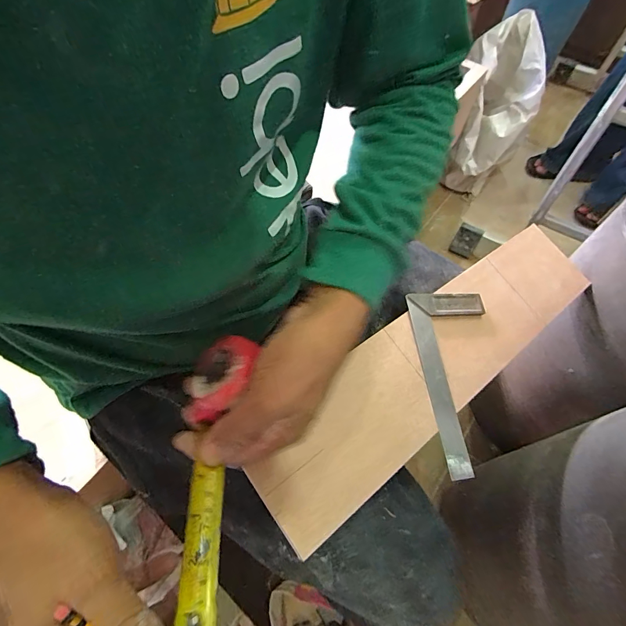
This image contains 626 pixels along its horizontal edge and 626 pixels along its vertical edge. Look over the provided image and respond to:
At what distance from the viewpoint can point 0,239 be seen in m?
0.200

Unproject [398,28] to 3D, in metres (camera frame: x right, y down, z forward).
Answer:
(0.064, -0.214, 0.284)

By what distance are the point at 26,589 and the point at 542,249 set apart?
2.126ft

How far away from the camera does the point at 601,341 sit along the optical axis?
21.59 inches

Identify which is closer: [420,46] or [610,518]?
[420,46]

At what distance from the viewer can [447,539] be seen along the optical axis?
0.362 meters

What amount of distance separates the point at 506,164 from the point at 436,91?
4.248 ft

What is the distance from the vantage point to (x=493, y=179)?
137.8 centimetres

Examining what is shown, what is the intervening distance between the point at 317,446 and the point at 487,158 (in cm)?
109.8

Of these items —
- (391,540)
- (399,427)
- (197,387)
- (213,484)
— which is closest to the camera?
(213,484)

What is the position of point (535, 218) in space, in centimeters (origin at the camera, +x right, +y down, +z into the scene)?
(59.4, -25.3, 100.6)

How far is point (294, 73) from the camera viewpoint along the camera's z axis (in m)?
0.260

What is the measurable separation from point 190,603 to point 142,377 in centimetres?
21.8

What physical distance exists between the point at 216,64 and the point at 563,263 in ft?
1.784

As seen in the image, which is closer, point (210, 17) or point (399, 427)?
point (210, 17)

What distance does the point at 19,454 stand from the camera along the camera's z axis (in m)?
0.265

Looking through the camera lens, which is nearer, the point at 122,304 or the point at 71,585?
the point at 71,585

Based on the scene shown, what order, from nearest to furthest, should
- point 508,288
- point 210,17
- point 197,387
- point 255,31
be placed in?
point 210,17 → point 255,31 → point 197,387 → point 508,288

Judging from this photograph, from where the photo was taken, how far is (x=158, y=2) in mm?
176

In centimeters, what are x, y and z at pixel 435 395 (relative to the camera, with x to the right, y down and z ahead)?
(13.2, 8.9, 40.7)

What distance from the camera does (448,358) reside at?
430 mm

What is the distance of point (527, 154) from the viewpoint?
1390 mm

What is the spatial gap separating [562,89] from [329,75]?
1.918 meters
